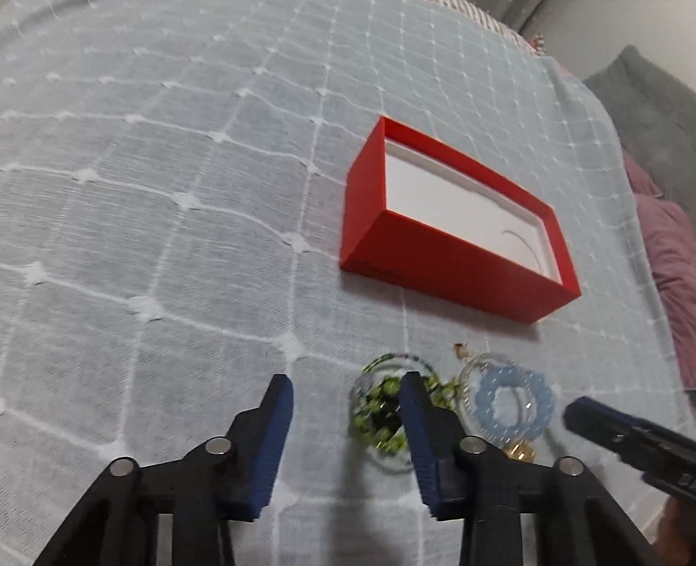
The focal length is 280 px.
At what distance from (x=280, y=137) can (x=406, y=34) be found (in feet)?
1.758

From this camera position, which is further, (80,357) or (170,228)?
(170,228)

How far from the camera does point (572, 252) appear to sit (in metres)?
0.363

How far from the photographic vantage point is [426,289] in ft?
0.659

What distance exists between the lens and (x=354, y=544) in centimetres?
10.8

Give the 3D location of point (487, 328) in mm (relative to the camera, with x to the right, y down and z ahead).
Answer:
(98, 32, 214)

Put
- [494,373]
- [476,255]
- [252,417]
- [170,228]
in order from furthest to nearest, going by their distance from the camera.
[494,373]
[476,255]
[170,228]
[252,417]

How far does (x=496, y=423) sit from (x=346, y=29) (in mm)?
639

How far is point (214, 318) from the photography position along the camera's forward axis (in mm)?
138

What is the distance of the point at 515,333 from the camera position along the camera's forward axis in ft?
0.739

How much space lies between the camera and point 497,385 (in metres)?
0.191

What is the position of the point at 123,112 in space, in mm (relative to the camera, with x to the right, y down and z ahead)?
(-165, -126, 174)

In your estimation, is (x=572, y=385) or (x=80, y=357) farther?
(x=572, y=385)

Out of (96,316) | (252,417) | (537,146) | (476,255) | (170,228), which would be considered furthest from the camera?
(537,146)

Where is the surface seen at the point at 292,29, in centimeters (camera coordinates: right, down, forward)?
(-8.8, -39.8, 39.2)

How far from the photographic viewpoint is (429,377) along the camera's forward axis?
17.0cm

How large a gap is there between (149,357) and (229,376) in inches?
1.42

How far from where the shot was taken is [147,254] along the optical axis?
0.449 ft

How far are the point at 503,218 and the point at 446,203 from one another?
6.1 cm

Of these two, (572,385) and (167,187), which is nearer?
(167,187)

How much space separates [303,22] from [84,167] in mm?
488

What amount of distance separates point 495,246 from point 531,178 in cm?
31.9

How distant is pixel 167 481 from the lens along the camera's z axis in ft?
0.204
